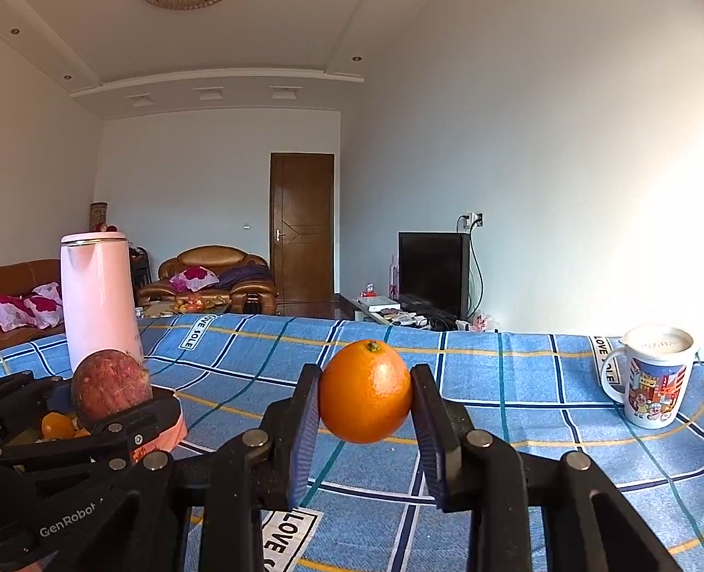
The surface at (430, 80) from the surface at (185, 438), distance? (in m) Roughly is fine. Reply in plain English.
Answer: They're about 2.5m apart.
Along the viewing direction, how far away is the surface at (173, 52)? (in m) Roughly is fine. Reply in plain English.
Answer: I'd say 2.5m.
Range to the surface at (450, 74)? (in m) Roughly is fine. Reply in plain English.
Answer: Around 1.8m.
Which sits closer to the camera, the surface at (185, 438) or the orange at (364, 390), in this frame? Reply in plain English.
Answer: That's the orange at (364, 390).
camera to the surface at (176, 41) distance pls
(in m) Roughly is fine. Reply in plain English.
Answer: 2.3m or so.
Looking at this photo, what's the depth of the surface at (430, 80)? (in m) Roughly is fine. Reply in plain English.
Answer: 2.0m, roughly.
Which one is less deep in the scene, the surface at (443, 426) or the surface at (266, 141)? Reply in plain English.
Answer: The surface at (443, 426) sits closer.
